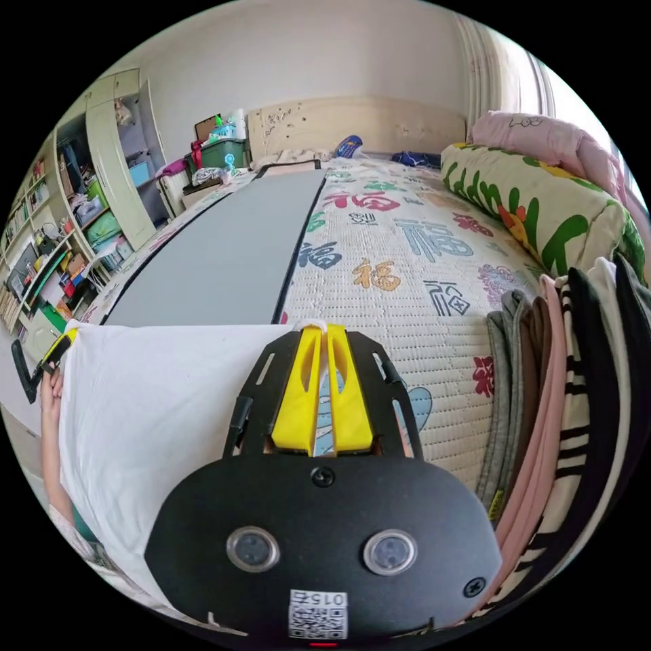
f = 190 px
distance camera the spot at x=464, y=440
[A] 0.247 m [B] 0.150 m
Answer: [A] 0.247 m
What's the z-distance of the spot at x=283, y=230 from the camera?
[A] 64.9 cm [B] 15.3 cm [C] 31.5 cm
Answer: [A] 64.9 cm
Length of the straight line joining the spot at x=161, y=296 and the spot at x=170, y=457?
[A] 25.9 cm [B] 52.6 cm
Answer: [B] 52.6 cm
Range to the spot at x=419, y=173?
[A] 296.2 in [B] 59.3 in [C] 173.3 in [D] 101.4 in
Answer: [B] 59.3 in
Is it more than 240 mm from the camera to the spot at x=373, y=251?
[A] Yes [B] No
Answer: [A] Yes
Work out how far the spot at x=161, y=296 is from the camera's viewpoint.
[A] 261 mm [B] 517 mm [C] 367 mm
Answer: [B] 517 mm
